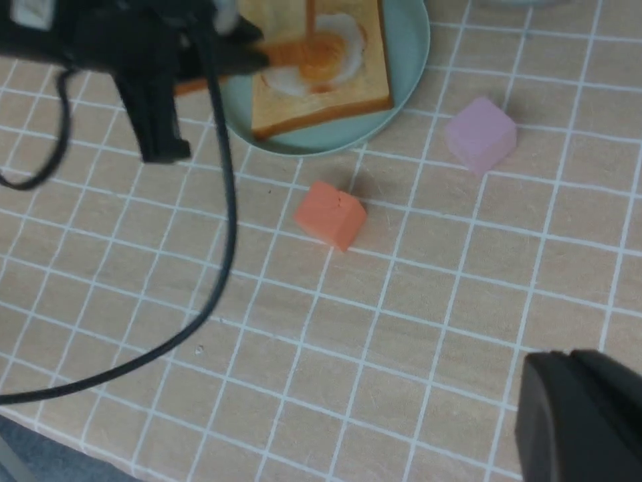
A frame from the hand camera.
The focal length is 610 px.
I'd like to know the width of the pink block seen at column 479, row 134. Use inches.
approximately 1.7 inches
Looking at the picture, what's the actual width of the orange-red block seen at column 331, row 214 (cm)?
approximately 4.8 centimeters
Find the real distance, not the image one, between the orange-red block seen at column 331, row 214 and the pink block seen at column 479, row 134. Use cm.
approximately 11.6 centimeters
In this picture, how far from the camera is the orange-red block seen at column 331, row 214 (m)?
approximately 0.428 meters
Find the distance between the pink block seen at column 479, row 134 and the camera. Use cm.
approximately 41.6 centimeters
